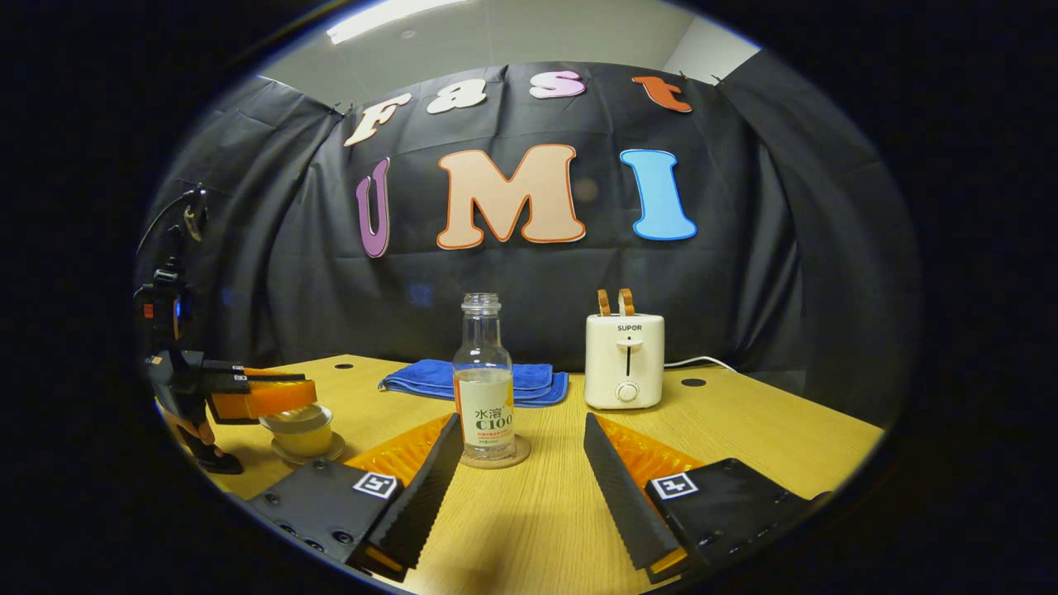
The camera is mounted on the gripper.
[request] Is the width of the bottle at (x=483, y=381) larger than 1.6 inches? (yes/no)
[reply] yes
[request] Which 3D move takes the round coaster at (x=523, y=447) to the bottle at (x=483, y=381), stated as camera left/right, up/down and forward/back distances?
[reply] 1 inch left, 4 inches up, 1 inch back
